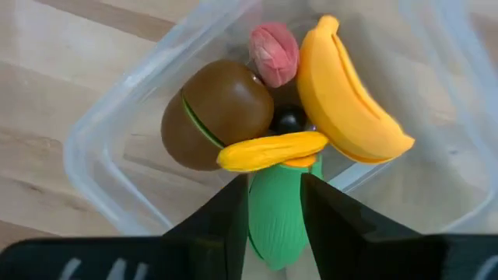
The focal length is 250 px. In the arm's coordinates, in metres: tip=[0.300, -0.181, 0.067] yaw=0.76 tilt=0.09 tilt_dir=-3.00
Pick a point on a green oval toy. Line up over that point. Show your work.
Green oval toy: pixel (276, 214)
Going straight down, the gripper lands at: (277, 161)
Gap right in the picture ≈ 0.001 m
Gap up in the picture ≈ -0.034 m
Picture right, in the arm's axes = (cos(yaw), sin(yaw)) = (cos(0.76), sin(0.76)) = (0.725, 0.689)
Picture up, in the arm's axes = (-sin(yaw), cos(yaw)) = (-0.689, 0.725)
Move = gap right × picture right + gap up × picture up = 0.001 × (0.725, 0.689) + (-0.034) × (-0.689, 0.725) = (0.024, -0.024) m
New position = tip + move = (0.300, -0.181) + (0.024, -0.024) = (0.324, -0.205) m
Length of the move = √(0.024² + (-0.024)²) = 0.034 m
Already lined up (within 0.02 m)? 0.034 ≥ 0.02, so no
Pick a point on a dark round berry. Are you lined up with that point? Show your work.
Dark round berry: pixel (289, 119)
Going straight down, the gripper lands at: (277, 161)
Gap right in the picture ≈ 0.007 m
Gap up in the picture ≈ 0.017 m
Picture right, in the arm's axes = (cos(yaw), sin(yaw)) = (cos(0.76), sin(0.76)) = (0.725, 0.689)
Picture up, in the arm's axes = (-sin(yaw), cos(yaw)) = (-0.689, 0.725)
Move = gap right × picture right + gap up × picture up = 0.007 × (0.725, 0.689) + 0.017 × (-0.689, 0.725) = (-0.007, 0.017) m
New position = tip + move = (0.300, -0.181) + (-0.007, 0.017) = (0.293, -0.164) m
Length of the move = √((-0.007)² + 0.017²) = 0.018 m
Lined up (within 0.02 m)? 0.018 < 0.02, so yes
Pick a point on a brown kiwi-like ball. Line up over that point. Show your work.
Brown kiwi-like ball: pixel (214, 113)
Going straight down, the gripper lands at: (277, 161)
Gap right in the picture ≈ -0.032 m
Gap up in the picture ≈ 0.025 m
Picture right, in the arm's axes = (cos(yaw), sin(yaw)) = (cos(0.76), sin(0.76)) = (0.725, 0.689)
Picture up, in the arm's axes = (-sin(yaw), cos(yaw)) = (-0.689, 0.725)
Move = gap right × picture right + gap up × picture up = -0.032 × (0.725, 0.689) + 0.025 × (-0.689, 0.725) = (-0.040, -0.004) m
New position = tip + move = (0.300, -0.181) + (-0.040, -0.004) = (0.260, -0.185) m
Length of the move = √((-0.040)² + (-0.004)²) = 0.040 m
Already lined up (within 0.02 m)? 0.040 ≥ 0.02, so no
